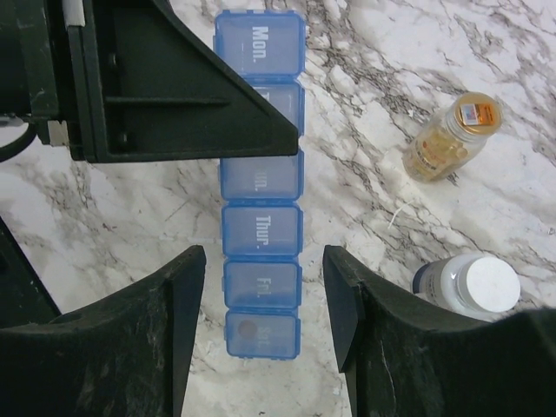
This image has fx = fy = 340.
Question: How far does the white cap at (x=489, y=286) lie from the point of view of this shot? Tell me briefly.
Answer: The white cap at (x=489, y=286) lies at roughly 23.6 centimetres from the camera.

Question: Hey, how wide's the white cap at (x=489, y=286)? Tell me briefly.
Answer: The true width of the white cap at (x=489, y=286) is 4.1 centimetres.

